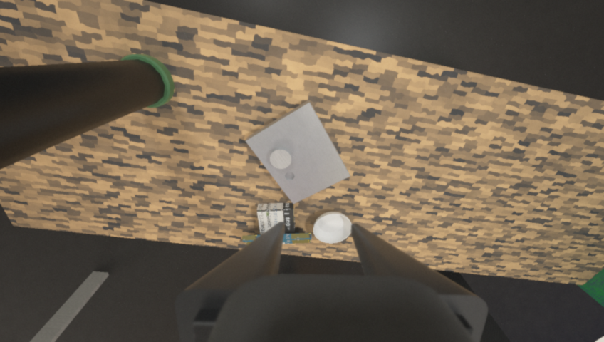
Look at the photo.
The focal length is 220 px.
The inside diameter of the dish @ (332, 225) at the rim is 9.6 cm.
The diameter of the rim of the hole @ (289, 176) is 2.1 cm.
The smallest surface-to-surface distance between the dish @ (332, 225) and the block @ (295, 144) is 6.8 cm.
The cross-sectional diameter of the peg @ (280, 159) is 4.4 cm.
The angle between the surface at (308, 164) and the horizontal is 0°.
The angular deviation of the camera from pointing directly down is 29°.
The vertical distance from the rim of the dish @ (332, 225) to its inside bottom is 2.4 cm.
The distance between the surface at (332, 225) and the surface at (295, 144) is 25.8 cm.
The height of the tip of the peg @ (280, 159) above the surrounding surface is 1.2 cm.
